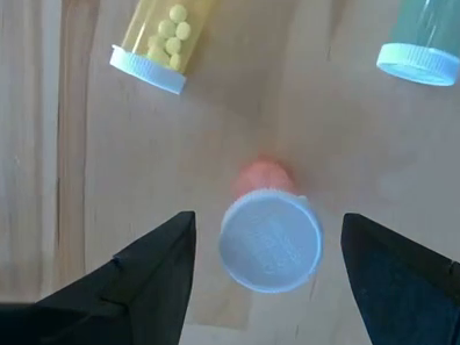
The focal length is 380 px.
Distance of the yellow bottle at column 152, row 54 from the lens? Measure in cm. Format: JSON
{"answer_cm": 13.4}
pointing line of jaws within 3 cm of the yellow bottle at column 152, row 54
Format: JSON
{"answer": false}
